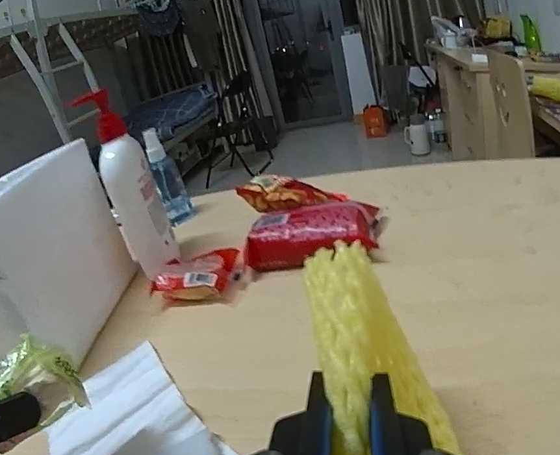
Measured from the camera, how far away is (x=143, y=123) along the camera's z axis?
3.150 metres

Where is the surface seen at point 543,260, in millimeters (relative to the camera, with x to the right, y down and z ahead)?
(204, 21, 262)

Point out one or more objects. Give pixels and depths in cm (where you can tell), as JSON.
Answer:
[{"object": "green pack", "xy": [37, 366], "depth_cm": 15.3}, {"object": "yellow foam net sleeve", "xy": [355, 333]}, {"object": "white sheets", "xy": [128, 424], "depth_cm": 22.8}]

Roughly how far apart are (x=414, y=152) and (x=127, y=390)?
2572 millimetres

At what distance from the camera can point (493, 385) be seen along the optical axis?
7.26 inches

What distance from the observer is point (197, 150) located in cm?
335.2

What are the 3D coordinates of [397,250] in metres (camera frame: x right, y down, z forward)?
(0.099, 0.018, 0.327)

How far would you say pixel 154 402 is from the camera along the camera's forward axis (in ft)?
0.790

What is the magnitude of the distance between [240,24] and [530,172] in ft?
11.472

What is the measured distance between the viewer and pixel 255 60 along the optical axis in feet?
11.496

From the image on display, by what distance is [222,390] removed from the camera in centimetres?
23.9

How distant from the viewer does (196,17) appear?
303.3 cm

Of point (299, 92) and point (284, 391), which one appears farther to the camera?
point (299, 92)

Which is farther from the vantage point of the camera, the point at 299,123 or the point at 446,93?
the point at 299,123

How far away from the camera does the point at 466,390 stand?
18.8cm

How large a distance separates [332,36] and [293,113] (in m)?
0.852

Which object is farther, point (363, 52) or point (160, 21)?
point (363, 52)

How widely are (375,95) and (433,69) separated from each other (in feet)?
2.441
